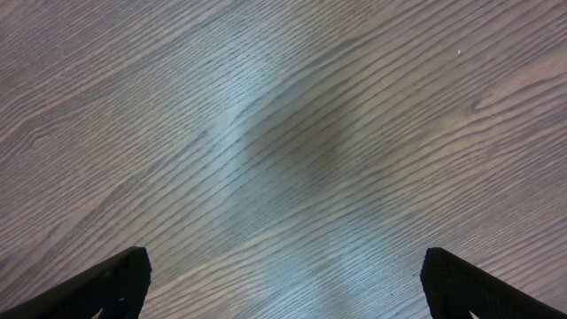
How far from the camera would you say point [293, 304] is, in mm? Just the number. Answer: 327
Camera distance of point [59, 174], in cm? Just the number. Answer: 29.6
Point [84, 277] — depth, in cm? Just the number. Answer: 6.9
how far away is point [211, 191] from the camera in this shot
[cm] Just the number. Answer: 30.1
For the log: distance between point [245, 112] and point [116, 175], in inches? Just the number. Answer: 5.9
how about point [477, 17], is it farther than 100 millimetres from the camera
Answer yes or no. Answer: Yes.
